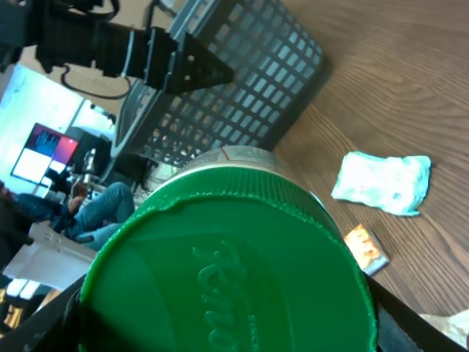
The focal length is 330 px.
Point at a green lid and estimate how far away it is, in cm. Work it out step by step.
Pixel: (225, 274)
Opposite edges: (95, 259), (353, 259)
Span in pixels = 353 - 95 = 258 px
Actual span ≈ 6.3 cm
Depth = focal length * actual span / span in pixels = 330 * 6.3 / 258 = 8.1 cm
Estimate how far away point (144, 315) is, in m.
0.085
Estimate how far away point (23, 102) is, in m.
3.430
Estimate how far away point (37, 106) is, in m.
3.478
